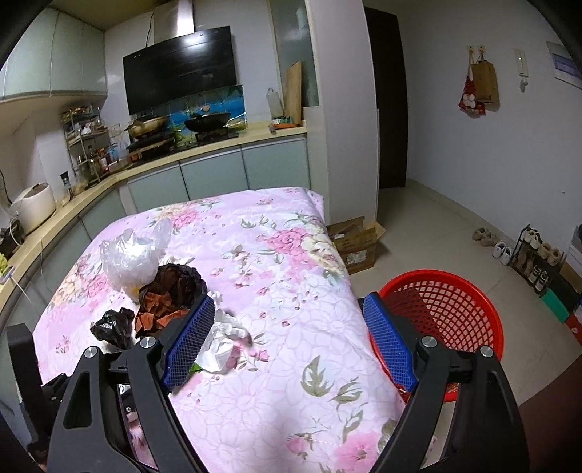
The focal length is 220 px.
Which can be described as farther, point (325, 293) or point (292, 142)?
point (292, 142)

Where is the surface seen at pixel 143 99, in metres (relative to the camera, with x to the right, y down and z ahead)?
(-1.062, -1.011, 1.129)

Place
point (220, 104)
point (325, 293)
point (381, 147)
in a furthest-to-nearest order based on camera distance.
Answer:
point (381, 147) → point (220, 104) → point (325, 293)

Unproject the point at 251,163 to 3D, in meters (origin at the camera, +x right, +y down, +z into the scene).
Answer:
(-0.215, -0.428, 1.216)

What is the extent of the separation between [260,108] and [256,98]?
0.089m

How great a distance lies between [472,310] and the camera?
24.7cm

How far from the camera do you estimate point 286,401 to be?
0.166m

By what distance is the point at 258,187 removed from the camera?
1.302 meters

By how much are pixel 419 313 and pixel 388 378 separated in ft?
0.637

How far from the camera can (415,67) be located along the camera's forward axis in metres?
1.442

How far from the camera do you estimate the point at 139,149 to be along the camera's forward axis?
106.1cm

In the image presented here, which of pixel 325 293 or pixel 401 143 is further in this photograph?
pixel 401 143

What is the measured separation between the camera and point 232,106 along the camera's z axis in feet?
4.793

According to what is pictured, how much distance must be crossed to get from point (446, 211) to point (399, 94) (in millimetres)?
1253

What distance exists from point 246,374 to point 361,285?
1.076m

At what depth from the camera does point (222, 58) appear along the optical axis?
1.152 m

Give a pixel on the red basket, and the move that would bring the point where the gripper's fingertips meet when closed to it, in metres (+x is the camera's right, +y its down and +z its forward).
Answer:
[447, 309], offset (0.265, 0.083, 0.163)

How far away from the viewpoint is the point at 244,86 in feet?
4.598
